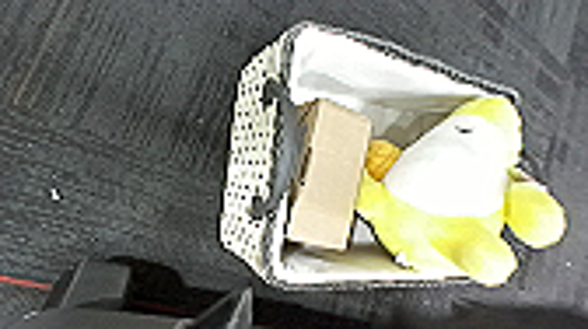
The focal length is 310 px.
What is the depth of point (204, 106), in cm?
45.0
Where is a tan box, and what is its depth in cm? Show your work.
Location: (327, 187)
Edges: (323, 247), (335, 107)
Span in pixels = sqrt((335 - 323)^2 + (247 - 107)^2) = 141 px
Actual span ≈ 16.2 cm
Distance = focal length * actual span / span in pixels = 310 * 16.2 / 141 = 35.6 cm
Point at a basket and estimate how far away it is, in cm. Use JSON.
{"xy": [327, 61], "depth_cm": 39.4}
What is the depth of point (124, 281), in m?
0.333
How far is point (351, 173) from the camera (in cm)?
37.5
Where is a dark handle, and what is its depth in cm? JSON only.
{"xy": [292, 131], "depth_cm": 27.5}
